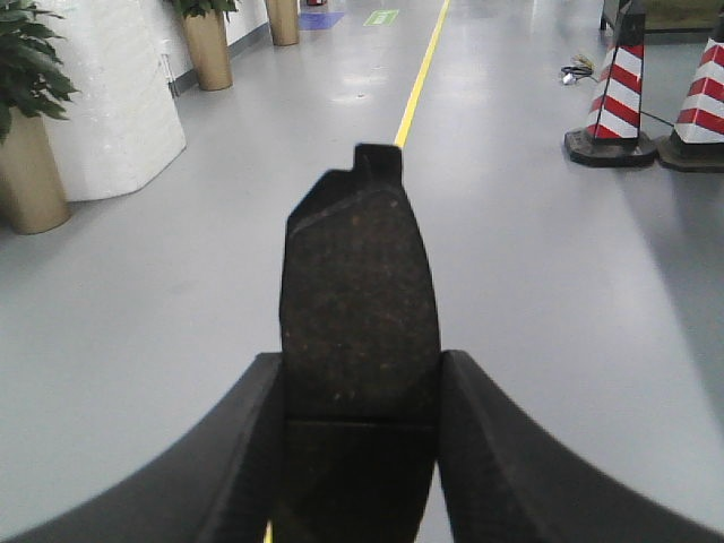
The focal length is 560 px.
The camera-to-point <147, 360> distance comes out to 5.5ft.
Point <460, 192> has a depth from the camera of 8.0ft.
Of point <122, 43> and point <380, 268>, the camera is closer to point <380, 268>.
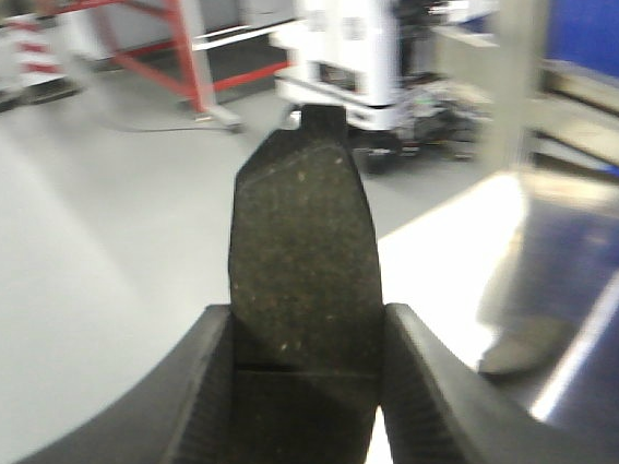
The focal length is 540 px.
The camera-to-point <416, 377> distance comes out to 0.3ft.
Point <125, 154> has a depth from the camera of 9.0ft.
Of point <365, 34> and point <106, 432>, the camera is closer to point <106, 432>.
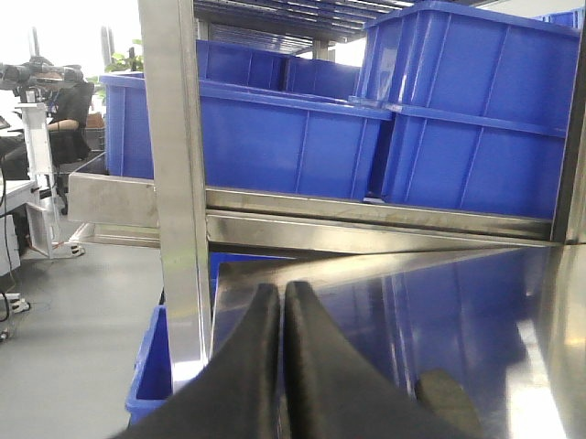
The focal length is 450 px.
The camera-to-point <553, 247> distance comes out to 2.3ft.
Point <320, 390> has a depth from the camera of 0.2ft.
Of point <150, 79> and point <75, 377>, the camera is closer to point <150, 79>.
